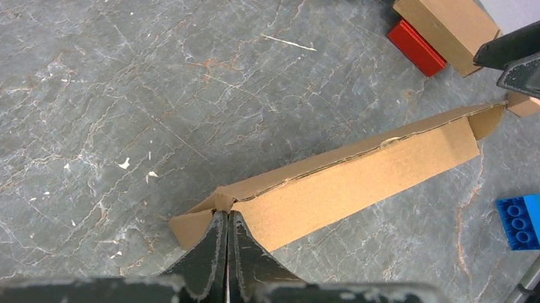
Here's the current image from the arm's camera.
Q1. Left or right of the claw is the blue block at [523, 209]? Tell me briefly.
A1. Confirmed: right.

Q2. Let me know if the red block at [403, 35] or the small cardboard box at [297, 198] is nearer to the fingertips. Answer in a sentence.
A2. Closer one's the small cardboard box.

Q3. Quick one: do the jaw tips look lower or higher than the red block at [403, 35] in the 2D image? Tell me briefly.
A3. In the 2D image, the jaw tips appear lower than the red block at [403, 35].

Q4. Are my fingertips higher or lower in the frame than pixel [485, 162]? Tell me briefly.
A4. In the frame, the fingertips appear lower than pixel [485, 162].

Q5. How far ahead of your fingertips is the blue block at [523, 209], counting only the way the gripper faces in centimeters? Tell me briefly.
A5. Something like 13.4 centimeters.

